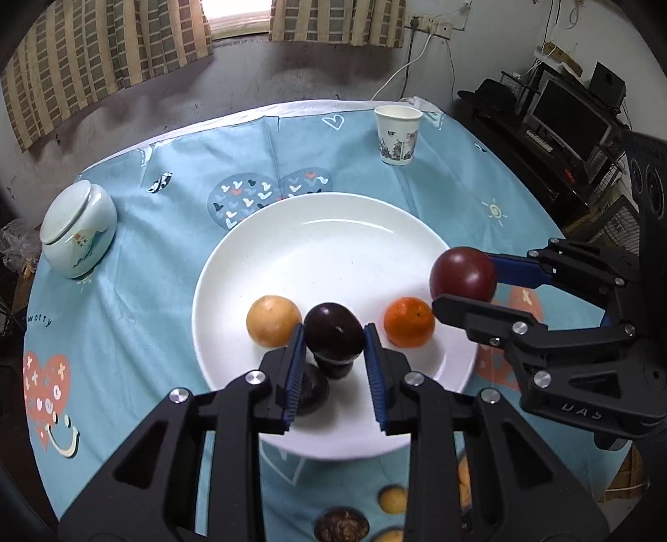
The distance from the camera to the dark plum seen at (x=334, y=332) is 4.2in.
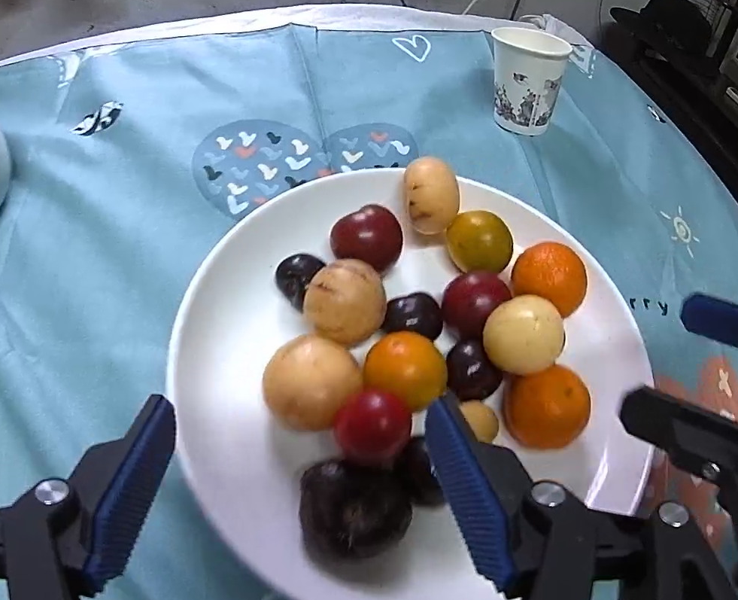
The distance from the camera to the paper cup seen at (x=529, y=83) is 13.2in.
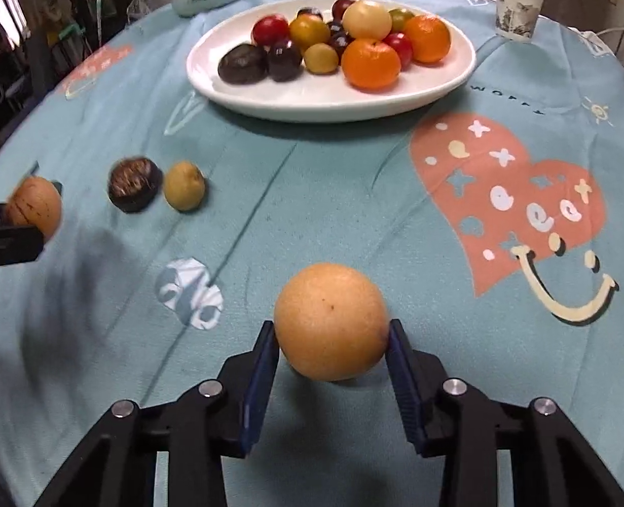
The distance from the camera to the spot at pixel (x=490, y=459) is 1.8in.
